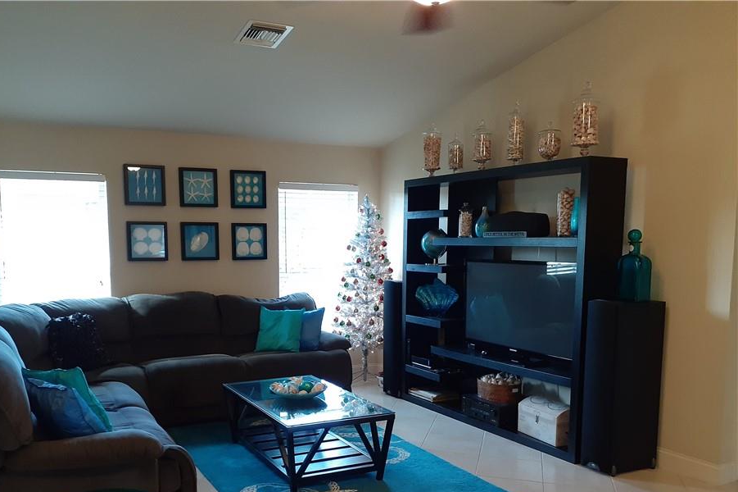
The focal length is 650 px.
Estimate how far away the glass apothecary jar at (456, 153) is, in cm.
563.9
